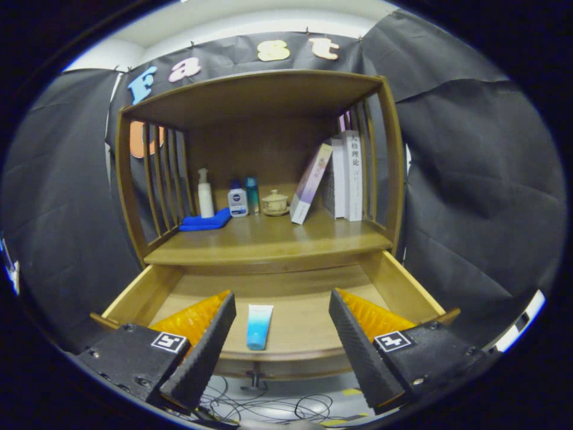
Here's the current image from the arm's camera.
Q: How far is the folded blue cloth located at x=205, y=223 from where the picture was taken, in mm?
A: Approx. 525 millimeters.
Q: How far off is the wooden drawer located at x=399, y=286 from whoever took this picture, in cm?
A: Approx. 26.8 centimeters.
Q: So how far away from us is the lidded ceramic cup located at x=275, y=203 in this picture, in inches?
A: Approx. 23.1 inches.
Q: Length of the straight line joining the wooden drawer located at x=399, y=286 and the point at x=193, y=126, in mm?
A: Approx. 748 millimeters.
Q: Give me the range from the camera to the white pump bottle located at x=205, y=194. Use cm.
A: Approx. 59.9 centimeters.
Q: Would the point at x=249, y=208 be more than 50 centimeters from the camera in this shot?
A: Yes.
